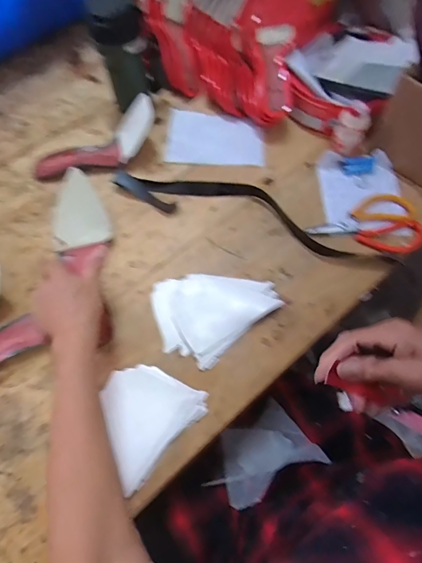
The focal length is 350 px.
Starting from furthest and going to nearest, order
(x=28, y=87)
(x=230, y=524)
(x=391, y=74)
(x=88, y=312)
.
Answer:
(x=28, y=87) > (x=391, y=74) > (x=230, y=524) > (x=88, y=312)

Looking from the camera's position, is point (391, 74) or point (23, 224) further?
point (391, 74)

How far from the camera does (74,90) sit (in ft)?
2.353

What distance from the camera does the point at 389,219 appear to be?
55.5 cm

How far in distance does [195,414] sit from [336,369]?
0.692 feet

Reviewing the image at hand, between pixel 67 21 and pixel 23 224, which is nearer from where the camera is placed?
pixel 23 224

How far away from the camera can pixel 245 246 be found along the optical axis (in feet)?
1.822

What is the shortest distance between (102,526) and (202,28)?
817 mm

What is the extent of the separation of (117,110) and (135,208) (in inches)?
10.32

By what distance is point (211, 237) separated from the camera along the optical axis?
566 millimetres

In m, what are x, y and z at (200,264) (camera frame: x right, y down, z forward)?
(-0.017, -0.026, 0.541)

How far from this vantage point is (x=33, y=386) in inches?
18.34

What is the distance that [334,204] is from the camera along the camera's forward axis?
23.28 inches

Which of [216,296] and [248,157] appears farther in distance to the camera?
[248,157]

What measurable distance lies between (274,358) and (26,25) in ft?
2.765

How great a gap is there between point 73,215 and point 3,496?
38.2 cm

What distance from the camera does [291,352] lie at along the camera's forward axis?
473 millimetres

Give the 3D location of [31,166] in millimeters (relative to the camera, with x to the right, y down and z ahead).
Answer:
(-330, -212, 638)

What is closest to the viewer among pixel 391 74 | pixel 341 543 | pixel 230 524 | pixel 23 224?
pixel 341 543

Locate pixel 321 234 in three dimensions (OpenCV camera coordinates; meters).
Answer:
(0.176, -0.075, 0.550)

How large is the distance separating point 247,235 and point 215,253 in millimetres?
60

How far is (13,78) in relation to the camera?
2.465ft

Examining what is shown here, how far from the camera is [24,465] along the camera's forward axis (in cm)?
42.8
